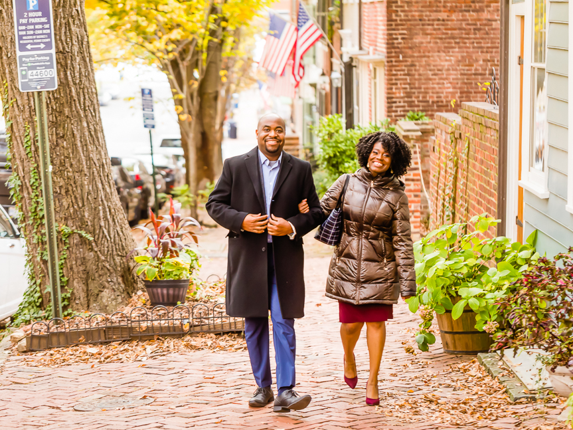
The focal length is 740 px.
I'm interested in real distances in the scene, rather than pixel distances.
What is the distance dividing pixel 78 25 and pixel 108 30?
43.1 ft

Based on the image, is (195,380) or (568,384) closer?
(568,384)

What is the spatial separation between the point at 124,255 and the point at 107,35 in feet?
38.4

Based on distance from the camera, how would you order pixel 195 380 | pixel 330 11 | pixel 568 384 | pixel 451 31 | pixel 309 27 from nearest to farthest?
pixel 568 384 → pixel 195 380 → pixel 451 31 → pixel 309 27 → pixel 330 11

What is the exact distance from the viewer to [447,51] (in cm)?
1493

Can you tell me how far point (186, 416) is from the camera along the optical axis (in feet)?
16.4

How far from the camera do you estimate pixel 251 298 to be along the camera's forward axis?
4.89 m

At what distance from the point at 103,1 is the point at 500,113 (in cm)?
1138

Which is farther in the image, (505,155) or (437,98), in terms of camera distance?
(437,98)

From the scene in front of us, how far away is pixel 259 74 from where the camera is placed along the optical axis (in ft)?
140

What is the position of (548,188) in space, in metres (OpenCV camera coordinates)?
(2.19, -0.22, 6.19)

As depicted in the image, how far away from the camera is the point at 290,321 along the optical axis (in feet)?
16.2

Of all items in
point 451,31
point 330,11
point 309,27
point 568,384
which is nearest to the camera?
point 568,384

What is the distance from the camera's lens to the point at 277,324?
491 cm

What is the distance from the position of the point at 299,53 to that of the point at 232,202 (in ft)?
47.9

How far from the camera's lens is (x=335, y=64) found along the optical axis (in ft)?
76.1

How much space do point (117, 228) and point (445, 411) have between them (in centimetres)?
435

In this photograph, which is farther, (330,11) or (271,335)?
(330,11)

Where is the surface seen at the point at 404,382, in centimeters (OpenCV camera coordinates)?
(90, 127, 564)

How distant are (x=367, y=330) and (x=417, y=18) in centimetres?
1107

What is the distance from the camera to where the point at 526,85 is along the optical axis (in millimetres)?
6965

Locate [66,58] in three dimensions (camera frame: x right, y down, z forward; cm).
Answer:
(-228, -162, 766)

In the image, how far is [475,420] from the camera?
15.6 feet
